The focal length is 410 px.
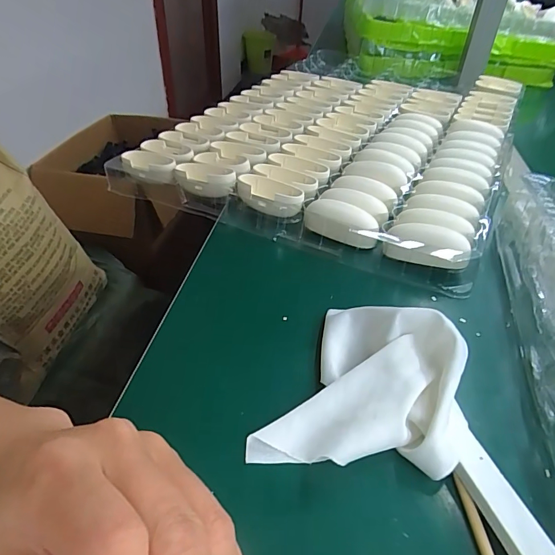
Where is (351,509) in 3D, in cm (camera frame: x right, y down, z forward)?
(3.7, 11.4, 20.1)

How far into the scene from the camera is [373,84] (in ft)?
2.200

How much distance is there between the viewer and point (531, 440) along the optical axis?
0.246 meters

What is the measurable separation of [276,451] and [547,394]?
0.537ft

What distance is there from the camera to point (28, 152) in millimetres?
1680

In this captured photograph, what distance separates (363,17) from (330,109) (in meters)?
0.392

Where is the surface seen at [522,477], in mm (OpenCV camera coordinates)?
(138, 113, 231)

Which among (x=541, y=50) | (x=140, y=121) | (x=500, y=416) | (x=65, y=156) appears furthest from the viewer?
(x=65, y=156)

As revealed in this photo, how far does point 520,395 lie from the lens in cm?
26.0

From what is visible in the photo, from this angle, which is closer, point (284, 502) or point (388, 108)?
point (284, 502)

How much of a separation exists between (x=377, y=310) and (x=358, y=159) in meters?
0.230

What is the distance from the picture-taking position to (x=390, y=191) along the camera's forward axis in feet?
1.310

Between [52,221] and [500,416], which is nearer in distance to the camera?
[500,416]

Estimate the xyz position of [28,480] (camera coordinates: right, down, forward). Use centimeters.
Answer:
(-6.9, 5.6, 11.3)

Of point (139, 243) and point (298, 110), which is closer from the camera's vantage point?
point (298, 110)

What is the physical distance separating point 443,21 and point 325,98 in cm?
44.7

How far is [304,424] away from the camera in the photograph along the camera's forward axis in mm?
230

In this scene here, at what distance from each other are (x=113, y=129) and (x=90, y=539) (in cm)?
167.9

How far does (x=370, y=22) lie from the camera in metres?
0.796

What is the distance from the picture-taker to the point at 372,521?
0.198 m

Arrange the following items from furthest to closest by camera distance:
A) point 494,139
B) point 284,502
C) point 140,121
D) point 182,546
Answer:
point 140,121, point 494,139, point 284,502, point 182,546

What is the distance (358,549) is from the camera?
0.619 ft

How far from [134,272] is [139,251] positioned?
0.232ft
